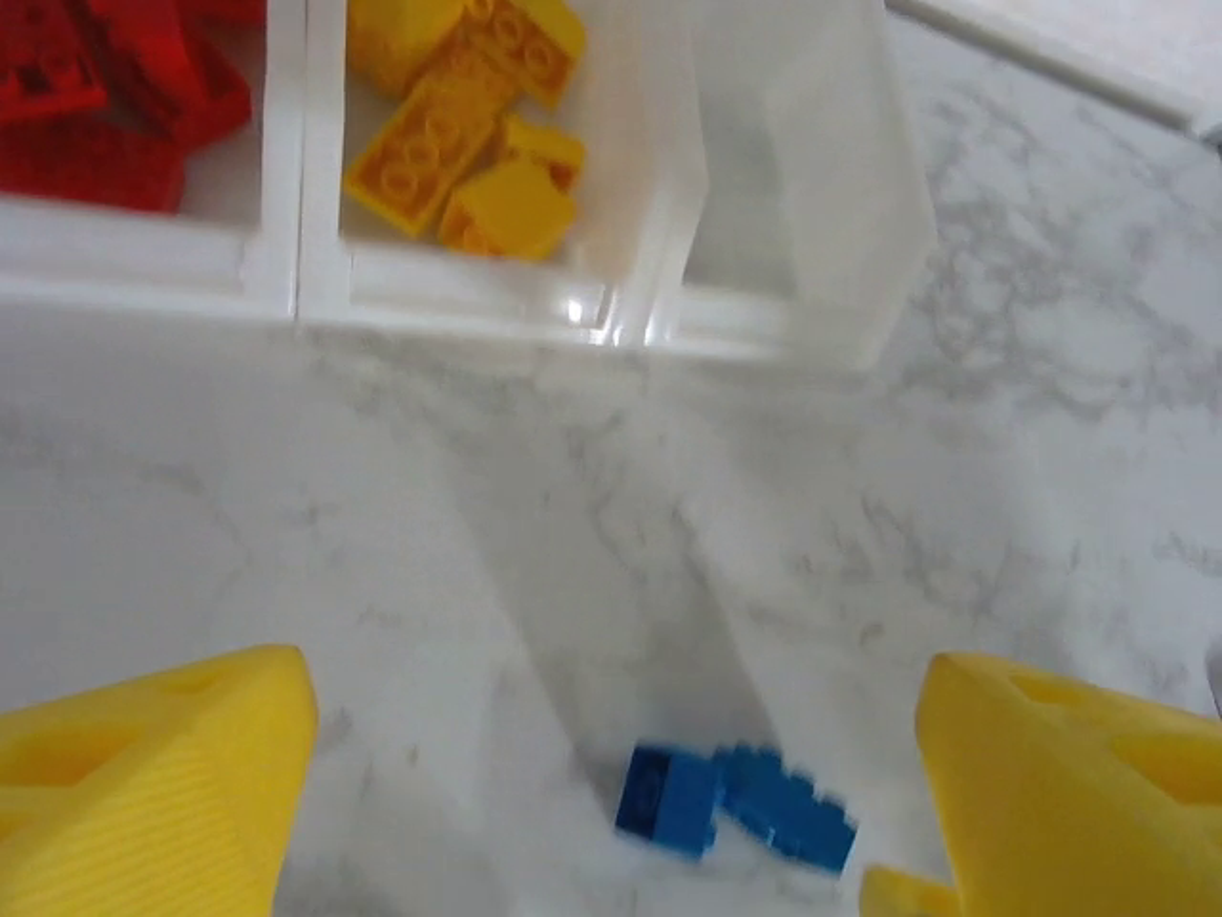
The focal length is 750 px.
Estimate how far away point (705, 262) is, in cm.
35.2
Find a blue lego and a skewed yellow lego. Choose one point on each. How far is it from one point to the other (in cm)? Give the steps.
Blue lego: pixel (673, 784), depth: about 24.5 cm
Skewed yellow lego: pixel (548, 148), depth: about 29.6 cm
Offset across the image: about 23.4 cm
Depth offset = 29.6 - 24.5 = 5.1 cm
Total distance = sqrt(offset across the image^2 + depth offset^2) = sqrt(23.4^2 + 5.1^2) = 23.9 cm
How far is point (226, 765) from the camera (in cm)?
7.6
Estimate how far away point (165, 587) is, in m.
0.23
